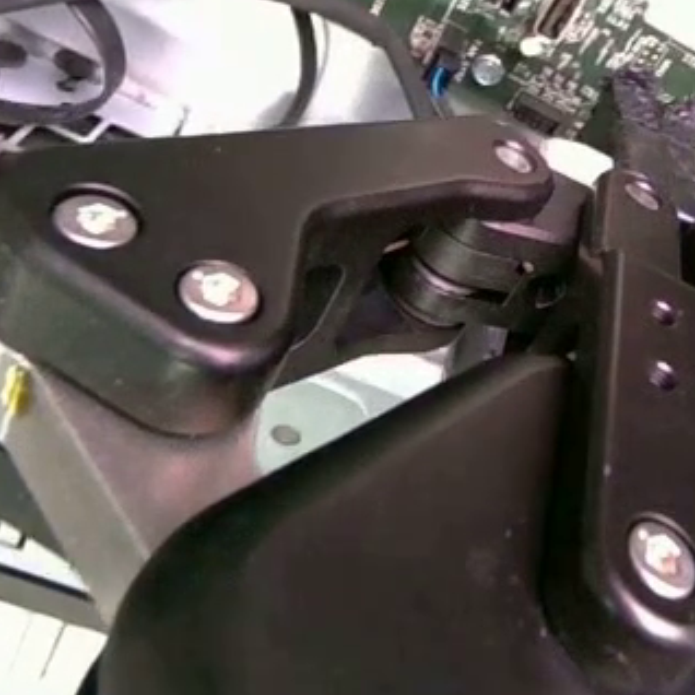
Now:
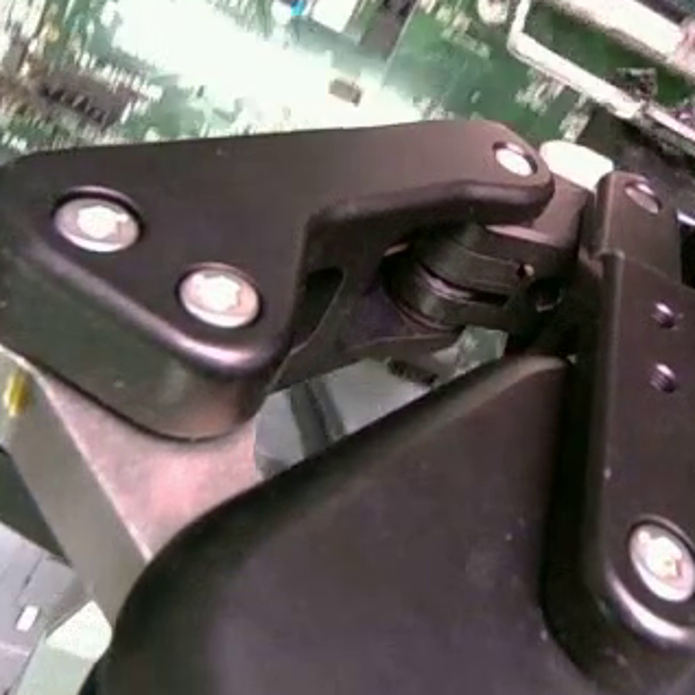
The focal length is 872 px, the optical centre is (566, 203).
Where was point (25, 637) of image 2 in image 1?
hidden
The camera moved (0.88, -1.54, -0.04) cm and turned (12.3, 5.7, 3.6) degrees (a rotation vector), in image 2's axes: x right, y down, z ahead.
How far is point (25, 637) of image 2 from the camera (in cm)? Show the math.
Match in image 1: hidden, so can't triangulate
Depth by eye: about 18.0 cm
